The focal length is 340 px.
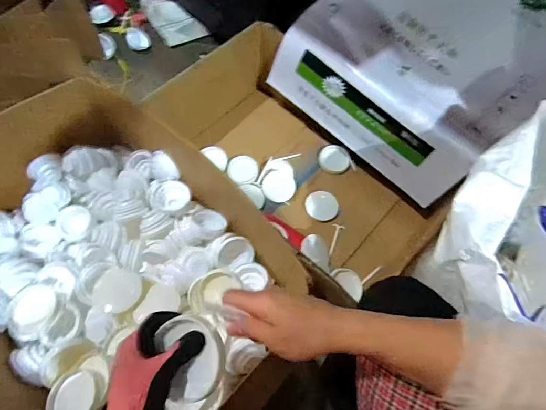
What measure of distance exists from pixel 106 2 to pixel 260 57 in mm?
747

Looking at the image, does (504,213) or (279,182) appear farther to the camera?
(279,182)

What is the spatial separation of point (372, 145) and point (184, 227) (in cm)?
53.5

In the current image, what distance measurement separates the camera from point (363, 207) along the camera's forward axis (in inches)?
38.69

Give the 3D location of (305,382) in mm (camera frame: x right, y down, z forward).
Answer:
(73, 404, 788)

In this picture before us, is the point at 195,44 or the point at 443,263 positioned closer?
the point at 443,263

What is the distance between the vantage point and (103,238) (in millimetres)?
750

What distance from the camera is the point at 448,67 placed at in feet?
2.720

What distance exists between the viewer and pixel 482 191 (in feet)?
1.907

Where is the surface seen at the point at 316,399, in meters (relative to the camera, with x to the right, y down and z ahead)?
(0.095, 0.437, 0.778)

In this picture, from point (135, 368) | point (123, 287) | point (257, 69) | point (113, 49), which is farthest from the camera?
point (113, 49)

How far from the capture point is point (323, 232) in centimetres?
96.0

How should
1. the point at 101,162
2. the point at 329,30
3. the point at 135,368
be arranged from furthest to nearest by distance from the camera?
the point at 329,30 → the point at 101,162 → the point at 135,368

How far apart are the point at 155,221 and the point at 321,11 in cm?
69.2

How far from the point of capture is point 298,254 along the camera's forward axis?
66.6 centimetres

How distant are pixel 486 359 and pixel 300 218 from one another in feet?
2.260

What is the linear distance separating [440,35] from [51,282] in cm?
102.1

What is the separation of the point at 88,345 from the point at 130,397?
0.317 m

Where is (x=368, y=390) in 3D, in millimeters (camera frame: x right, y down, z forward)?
(117, 229, 434)

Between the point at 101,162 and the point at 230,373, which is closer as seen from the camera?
the point at 230,373

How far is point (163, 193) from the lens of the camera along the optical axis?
795 millimetres

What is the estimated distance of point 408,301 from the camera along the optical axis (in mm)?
475

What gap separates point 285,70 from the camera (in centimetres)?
96.9
